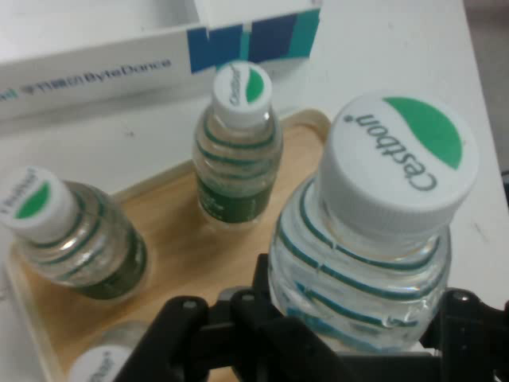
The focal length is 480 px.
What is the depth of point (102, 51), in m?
0.382
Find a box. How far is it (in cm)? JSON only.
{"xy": [71, 52], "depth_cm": 37.4}
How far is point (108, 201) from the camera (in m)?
0.287
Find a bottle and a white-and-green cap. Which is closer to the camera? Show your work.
Bottle: at (237, 149), depth ≈ 27.6 cm
White-and-green cap: at (242, 85), depth ≈ 25.0 cm
Comparison: 25.0 < 27.6
Closer: white-and-green cap
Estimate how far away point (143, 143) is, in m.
0.439
